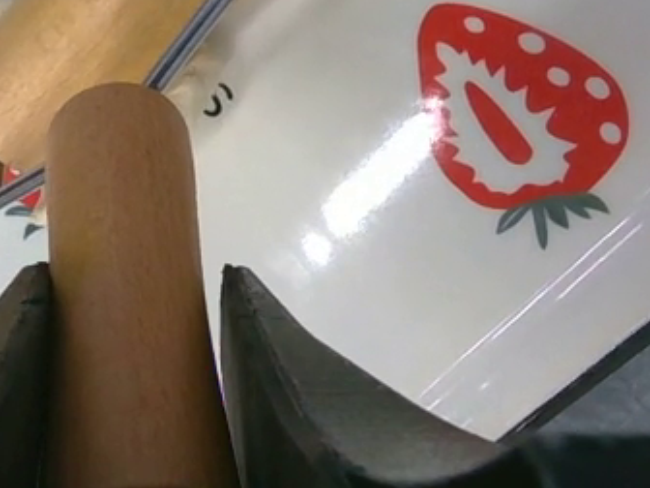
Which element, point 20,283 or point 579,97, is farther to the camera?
point 579,97

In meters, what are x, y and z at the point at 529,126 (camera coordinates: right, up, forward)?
(0.050, 0.030, 0.224)

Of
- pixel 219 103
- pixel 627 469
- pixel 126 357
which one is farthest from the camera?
pixel 219 103

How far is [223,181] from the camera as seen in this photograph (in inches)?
9.73

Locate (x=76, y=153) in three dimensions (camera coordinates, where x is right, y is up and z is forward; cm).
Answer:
(-4.1, 1.5, 13.4)

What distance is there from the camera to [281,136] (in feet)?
0.777

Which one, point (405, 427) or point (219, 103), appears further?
point (219, 103)

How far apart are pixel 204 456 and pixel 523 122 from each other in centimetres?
14.4

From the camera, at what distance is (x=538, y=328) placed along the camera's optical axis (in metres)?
0.252

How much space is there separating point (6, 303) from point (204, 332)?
29 millimetres

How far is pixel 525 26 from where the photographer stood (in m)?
0.211

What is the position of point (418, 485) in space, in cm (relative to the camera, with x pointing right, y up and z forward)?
(0.5, -1.4, 5.0)

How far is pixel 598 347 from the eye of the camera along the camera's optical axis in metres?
0.251

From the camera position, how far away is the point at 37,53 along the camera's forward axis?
0.608ft

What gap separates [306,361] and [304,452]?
0.023m

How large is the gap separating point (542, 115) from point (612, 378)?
0.083 meters

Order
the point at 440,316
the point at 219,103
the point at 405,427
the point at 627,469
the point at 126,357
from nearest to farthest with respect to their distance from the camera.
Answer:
the point at 627,469
the point at 405,427
the point at 126,357
the point at 219,103
the point at 440,316

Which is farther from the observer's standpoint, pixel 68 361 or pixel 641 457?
pixel 68 361

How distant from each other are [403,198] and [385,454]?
171 mm

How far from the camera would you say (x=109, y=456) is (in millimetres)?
105

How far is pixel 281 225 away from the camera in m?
0.251

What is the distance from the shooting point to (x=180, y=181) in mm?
137

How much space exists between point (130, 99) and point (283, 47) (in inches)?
3.57
